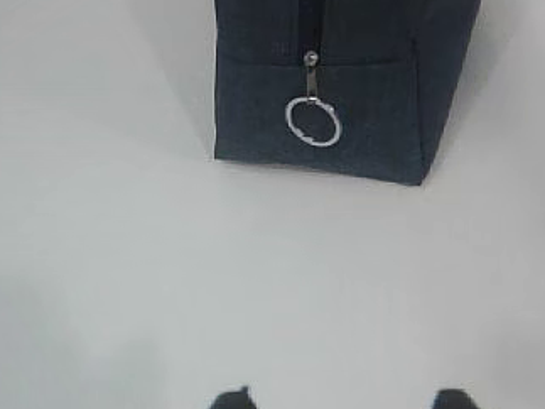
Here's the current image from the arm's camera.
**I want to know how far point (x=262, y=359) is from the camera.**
Relative to the camera, point (x=262, y=359) sits at a depth of 391 millimetres.

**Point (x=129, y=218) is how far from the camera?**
From the viewpoint of this photo, point (x=129, y=218) is 448 millimetres away.

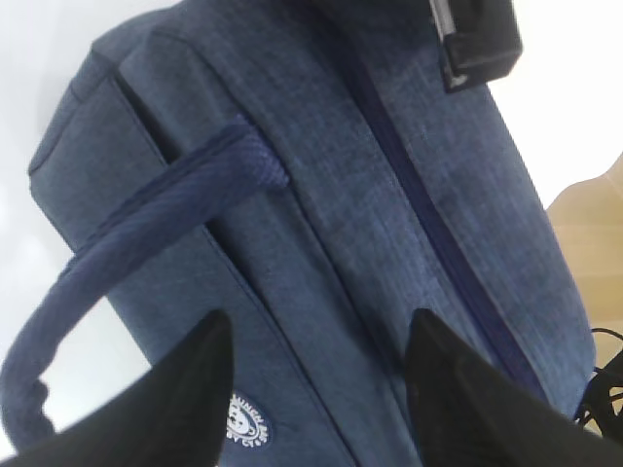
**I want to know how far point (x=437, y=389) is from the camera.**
Relative to the camera, point (x=437, y=389) sits at a depth of 95 millimetres.

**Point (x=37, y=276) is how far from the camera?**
From the viewpoint of this photo, point (x=37, y=276) is 287 millimetres away.

